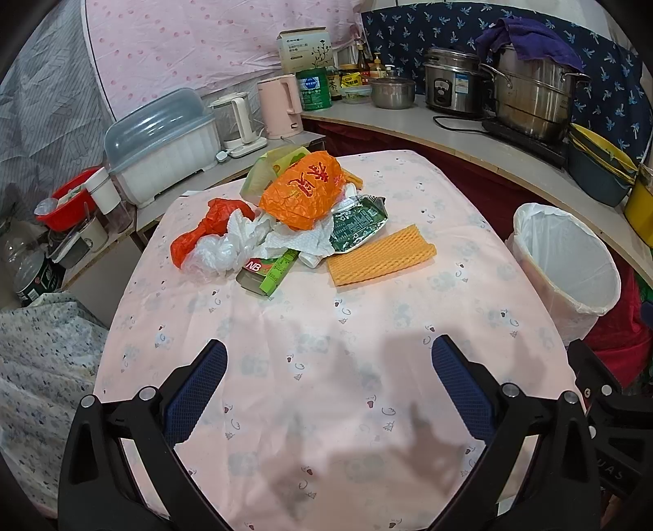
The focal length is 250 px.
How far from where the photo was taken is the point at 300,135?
842mm

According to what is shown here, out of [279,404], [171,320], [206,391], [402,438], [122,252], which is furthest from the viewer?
[122,252]

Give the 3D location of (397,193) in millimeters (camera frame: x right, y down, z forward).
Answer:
(128, -132, 437)

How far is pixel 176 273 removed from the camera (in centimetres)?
38.5

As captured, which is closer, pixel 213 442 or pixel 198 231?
pixel 213 442

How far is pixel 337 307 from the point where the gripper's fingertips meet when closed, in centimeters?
16.4

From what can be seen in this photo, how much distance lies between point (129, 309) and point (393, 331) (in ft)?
1.422

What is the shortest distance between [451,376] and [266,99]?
96.6 centimetres

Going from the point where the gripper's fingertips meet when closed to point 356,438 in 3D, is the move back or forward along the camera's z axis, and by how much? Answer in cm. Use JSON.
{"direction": "forward", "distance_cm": 5.8}

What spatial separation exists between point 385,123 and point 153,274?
725mm

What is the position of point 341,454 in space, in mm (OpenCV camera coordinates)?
(13, 171, 179)

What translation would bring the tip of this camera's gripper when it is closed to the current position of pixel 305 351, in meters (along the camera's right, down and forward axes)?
(-0.024, 0.058, 0.129)

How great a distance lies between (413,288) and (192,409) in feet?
0.895

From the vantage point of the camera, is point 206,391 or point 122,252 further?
point 122,252

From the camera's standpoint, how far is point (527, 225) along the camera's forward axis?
35.5 centimetres

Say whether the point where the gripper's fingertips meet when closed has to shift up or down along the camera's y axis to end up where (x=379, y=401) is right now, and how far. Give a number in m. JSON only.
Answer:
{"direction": "down", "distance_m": 0.094}

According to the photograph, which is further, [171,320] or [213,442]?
[171,320]

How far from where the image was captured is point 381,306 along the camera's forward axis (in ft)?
0.935

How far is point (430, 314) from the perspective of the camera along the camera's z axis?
266 mm

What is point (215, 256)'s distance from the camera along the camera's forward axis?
1.073 ft

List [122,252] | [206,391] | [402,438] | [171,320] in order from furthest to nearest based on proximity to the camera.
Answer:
[122,252] → [171,320] → [402,438] → [206,391]

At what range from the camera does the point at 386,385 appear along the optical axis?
0.721 ft

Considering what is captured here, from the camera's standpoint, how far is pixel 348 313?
285 mm

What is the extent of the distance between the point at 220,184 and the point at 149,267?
35.9 centimetres

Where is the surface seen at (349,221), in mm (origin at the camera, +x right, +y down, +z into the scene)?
(32, -62, 355)

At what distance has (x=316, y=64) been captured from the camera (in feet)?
2.519

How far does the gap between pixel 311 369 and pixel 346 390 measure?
44mm
